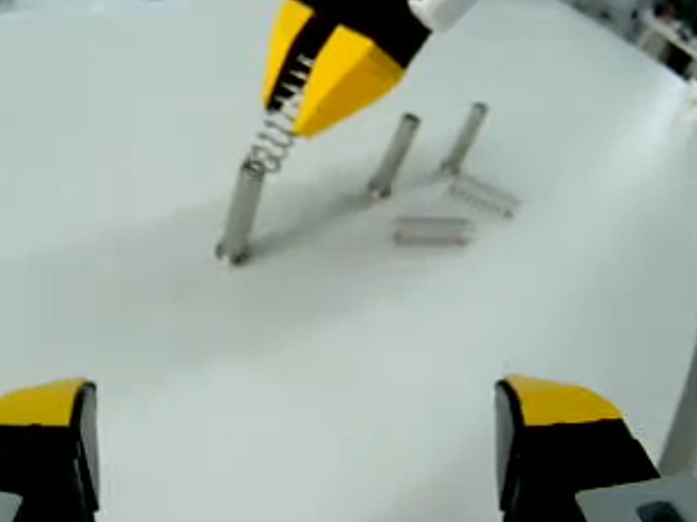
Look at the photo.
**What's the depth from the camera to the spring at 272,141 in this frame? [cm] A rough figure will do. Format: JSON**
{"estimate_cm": 20}

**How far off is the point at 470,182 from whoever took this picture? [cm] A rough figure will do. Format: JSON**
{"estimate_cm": 34}

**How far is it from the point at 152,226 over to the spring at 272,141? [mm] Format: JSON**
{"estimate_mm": 84}

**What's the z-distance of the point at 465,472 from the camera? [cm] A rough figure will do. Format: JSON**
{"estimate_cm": 20}

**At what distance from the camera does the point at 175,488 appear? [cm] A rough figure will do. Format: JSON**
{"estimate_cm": 16}

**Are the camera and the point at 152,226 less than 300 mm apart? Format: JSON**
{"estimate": true}

